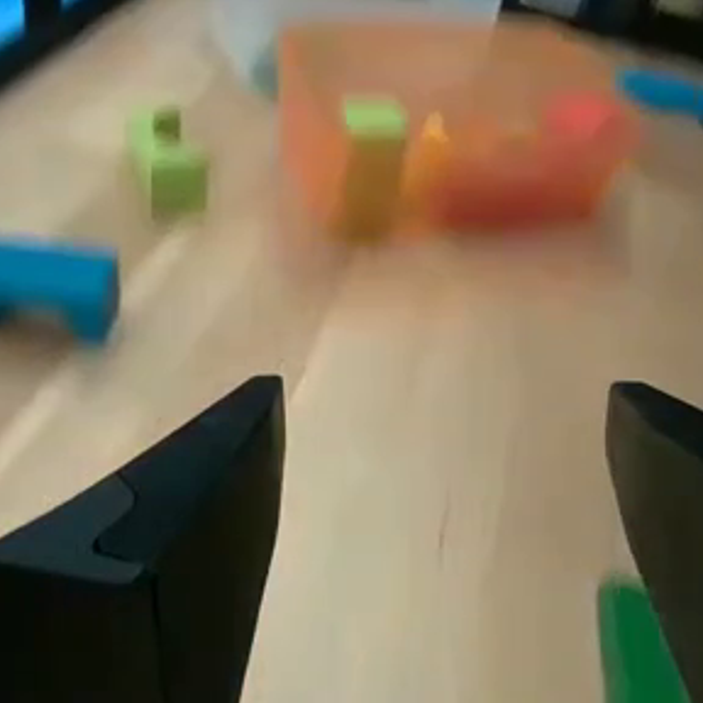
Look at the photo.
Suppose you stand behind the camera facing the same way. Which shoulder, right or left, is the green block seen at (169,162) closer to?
left
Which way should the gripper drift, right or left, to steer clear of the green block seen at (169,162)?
right
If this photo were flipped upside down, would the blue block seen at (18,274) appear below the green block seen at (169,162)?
no
